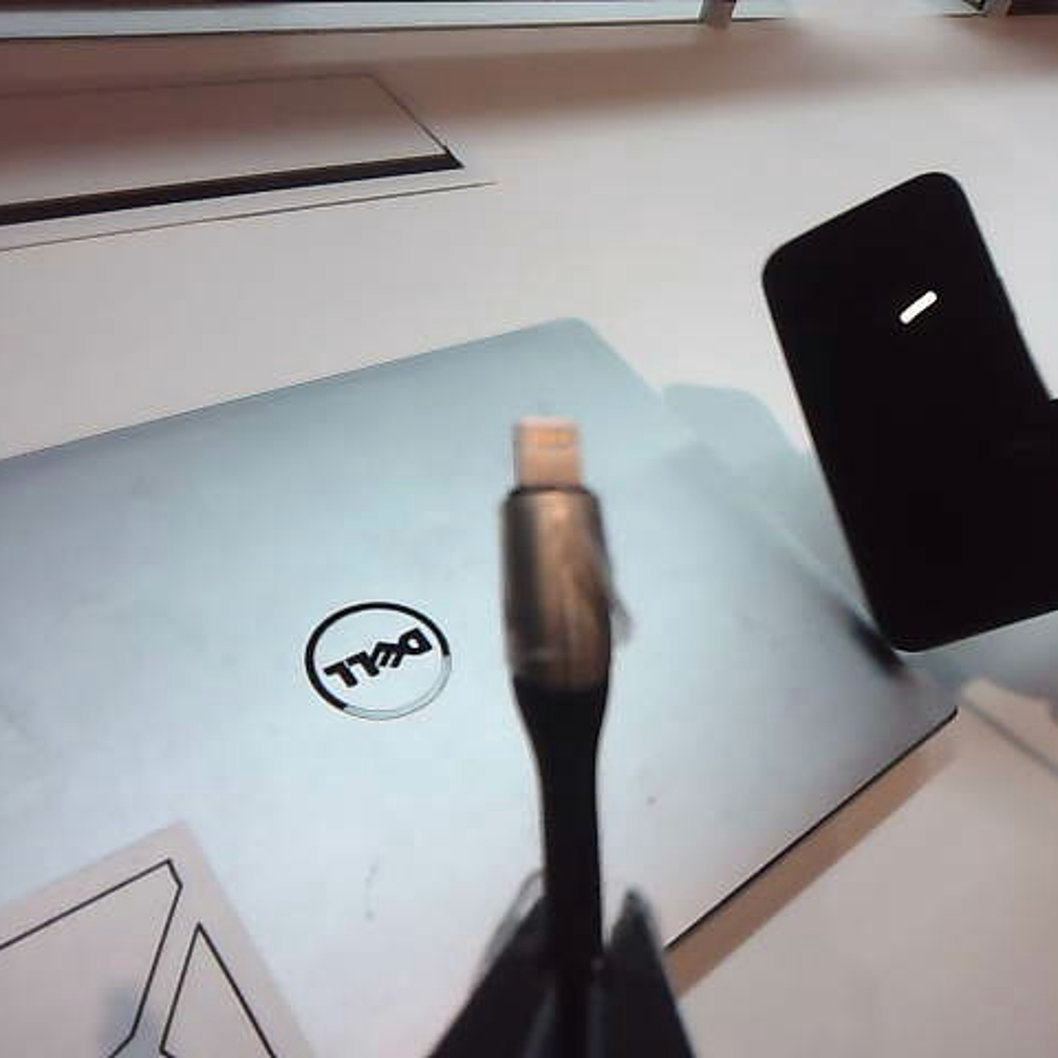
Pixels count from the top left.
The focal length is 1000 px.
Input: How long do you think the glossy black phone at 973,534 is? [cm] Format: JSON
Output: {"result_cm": 15.7}
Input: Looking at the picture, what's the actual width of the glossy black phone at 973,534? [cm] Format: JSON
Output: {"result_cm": 7.9}
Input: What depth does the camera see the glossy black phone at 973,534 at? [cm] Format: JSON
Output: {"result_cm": 33.6}
